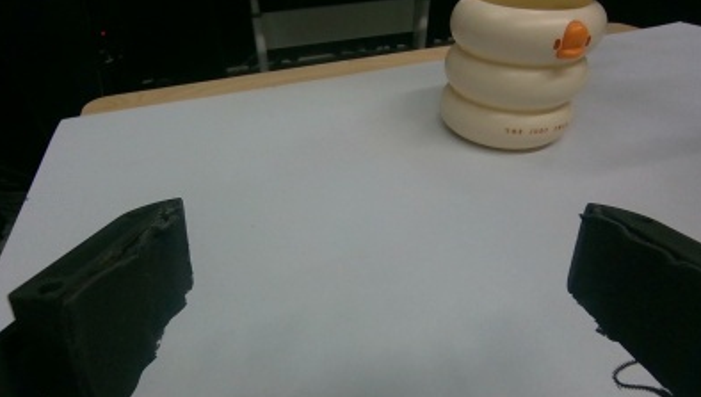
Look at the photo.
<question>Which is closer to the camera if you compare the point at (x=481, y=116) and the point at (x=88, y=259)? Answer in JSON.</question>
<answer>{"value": "point at (x=88, y=259)"}</answer>
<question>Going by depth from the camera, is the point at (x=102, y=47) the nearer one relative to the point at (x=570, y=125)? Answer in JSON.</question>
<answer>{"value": false}</answer>
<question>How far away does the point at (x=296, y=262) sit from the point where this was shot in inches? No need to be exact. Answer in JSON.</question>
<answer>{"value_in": 8}</answer>
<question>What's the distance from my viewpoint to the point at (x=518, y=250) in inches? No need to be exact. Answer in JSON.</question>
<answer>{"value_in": 9}</answer>
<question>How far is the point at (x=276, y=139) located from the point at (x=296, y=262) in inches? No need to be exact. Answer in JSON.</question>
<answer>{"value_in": 5}</answer>
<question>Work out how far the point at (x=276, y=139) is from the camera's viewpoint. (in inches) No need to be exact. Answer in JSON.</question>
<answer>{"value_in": 12}</answer>
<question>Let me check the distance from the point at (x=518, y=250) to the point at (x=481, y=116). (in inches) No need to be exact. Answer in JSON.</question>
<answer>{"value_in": 4}</answer>
